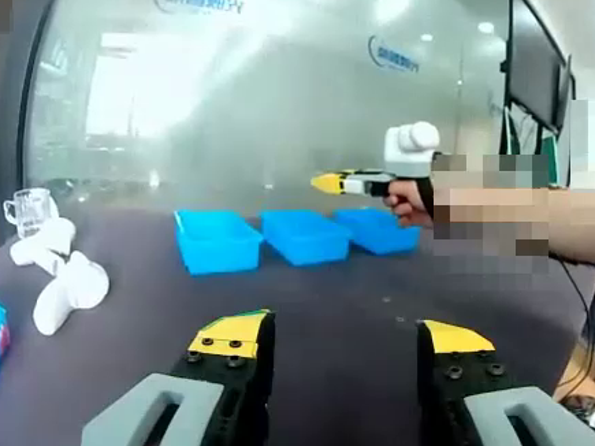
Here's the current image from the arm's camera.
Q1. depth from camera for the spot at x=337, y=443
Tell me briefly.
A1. Estimated at 15.8 centimetres.

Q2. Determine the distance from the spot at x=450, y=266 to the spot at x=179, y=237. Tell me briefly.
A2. About 49.1 centimetres, straight-line.

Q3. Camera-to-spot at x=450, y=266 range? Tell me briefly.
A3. Around 50.2 centimetres.

